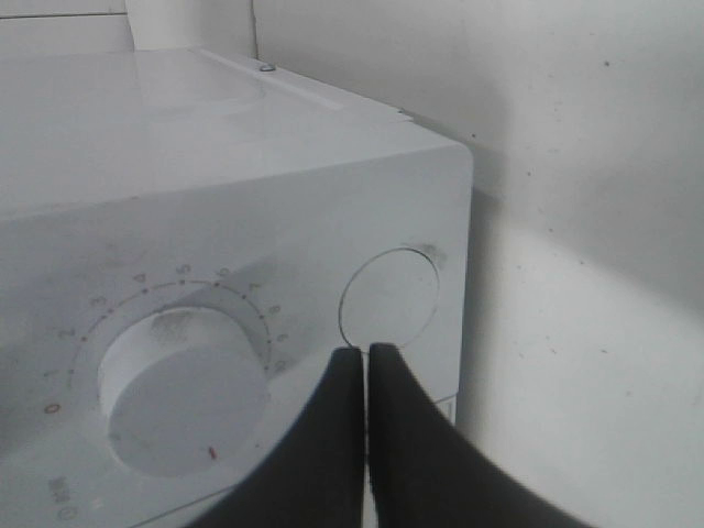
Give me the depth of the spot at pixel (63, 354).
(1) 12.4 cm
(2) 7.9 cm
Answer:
(1) 12.4 cm
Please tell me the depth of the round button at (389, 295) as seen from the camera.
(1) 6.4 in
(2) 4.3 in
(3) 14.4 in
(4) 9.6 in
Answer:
(1) 6.4 in
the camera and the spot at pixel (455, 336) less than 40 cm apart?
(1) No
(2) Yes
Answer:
(2) Yes
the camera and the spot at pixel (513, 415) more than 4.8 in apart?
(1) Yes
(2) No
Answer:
(1) Yes
